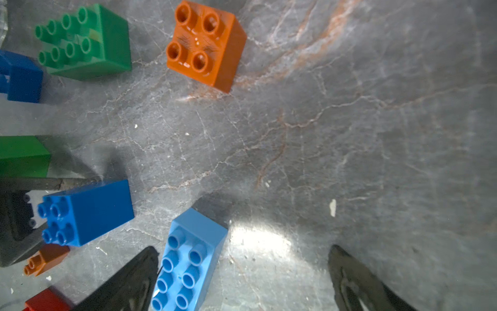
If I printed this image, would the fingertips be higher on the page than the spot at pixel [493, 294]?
Yes.
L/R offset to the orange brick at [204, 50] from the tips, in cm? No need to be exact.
It's 2 cm to the left.
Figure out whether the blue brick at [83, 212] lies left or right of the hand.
Left, as far as I can tell.
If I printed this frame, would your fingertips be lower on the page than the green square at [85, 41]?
Yes.
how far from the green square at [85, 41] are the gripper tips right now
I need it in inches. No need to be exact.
About 6 in straight-line.
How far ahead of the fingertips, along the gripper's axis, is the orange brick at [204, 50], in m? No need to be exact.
That'd be 0.04 m.
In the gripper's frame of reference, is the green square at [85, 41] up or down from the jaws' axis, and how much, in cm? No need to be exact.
It's 10 cm up.
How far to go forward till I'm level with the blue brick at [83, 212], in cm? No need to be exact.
Approximately 2 cm.
